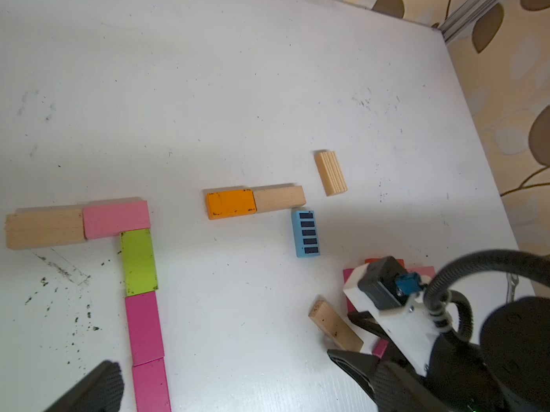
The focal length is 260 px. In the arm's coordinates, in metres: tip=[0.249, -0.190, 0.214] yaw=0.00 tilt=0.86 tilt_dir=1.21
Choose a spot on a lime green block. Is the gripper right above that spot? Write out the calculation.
Lime green block: at (138, 261)
Where the gripper would land: (177, 338)
Error right in the image: about -0.046 m
Error up in the image: about 0.069 m
Image right, in the arm's axes = (cos(yaw), sin(yaw)) = (cos(0.00), sin(0.00)) = (1.000, 0.000)
Image up, in the arm's axes = (-sin(yaw), cos(yaw)) = (0.000, 1.000)
Move = error right * image right + error up * image up = -0.046 * (1.000, 0.000) + 0.069 * (0.000, 1.000) = (-0.046, 0.069) m
Target = tip + move = (0.249, -0.190) + (-0.046, 0.069) = (0.203, -0.121) m
Length of the move = sqrt((-0.046)^2 + 0.069^2) = 0.083 m
Lined up (within 0.02 m)? 0.083 >= 0.02, so no
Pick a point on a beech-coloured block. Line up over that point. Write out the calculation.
Beech-coloured block: at (45, 228)
Where the gripper would land: (177, 338)
Error right in the image: about -0.127 m
Error up in the image: about 0.093 m
Image right, in the arm's axes = (cos(yaw), sin(yaw)) = (cos(0.00), sin(0.00)) = (1.000, 0.000)
Image up, in the arm's axes = (-sin(yaw), cos(yaw)) = (0.000, 1.000)
Move = error right * image right + error up * image up = -0.127 * (1.000, 0.000) + 0.093 * (0.000, 1.000) = (-0.127, 0.093) m
Target = tip + move = (0.249, -0.190) + (-0.127, 0.093) = (0.122, -0.097) m
Length of the move = sqrt((-0.127)^2 + 0.093^2) = 0.157 m
Lined up to begin with (within 0.02 m)? 0.157 >= 0.02, so no
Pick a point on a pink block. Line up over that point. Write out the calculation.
Pink block: at (116, 220)
Where the gripper would land: (177, 338)
Error right in the image: about -0.070 m
Error up in the image: about 0.106 m
Image right, in the arm's axes = (cos(yaw), sin(yaw)) = (cos(0.00), sin(0.00)) = (1.000, 0.000)
Image up, in the arm's axes = (-sin(yaw), cos(yaw)) = (0.000, 1.000)
Move = error right * image right + error up * image up = -0.070 * (1.000, 0.000) + 0.106 * (0.000, 1.000) = (-0.070, 0.106) m
Target = tip + move = (0.249, -0.190) + (-0.070, 0.106) = (0.179, -0.084) m
Length of the move = sqrt((-0.070)^2 + 0.106^2) = 0.127 m
Lined up to begin with (within 0.02 m)? 0.127 >= 0.02, so no
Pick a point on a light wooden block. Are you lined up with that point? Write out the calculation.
Light wooden block: at (277, 198)
Where the gripper would land: (177, 338)
Error right in the image: about 0.110 m
Error up in the image: about 0.155 m
Image right, in the arm's axes = (cos(yaw), sin(yaw)) = (cos(0.00), sin(0.00)) = (1.000, 0.000)
Image up, in the arm's axes = (-sin(yaw), cos(yaw)) = (0.000, 1.000)
Move = error right * image right + error up * image up = 0.110 * (1.000, 0.000) + 0.155 * (0.000, 1.000) = (0.110, 0.155) m
Target = tip + move = (0.249, -0.190) + (0.110, 0.155) = (0.359, -0.035) m
Length of the move = sqrt(0.110^2 + 0.155^2) = 0.190 m
Lined up (within 0.02 m)? 0.190 >= 0.02, so no
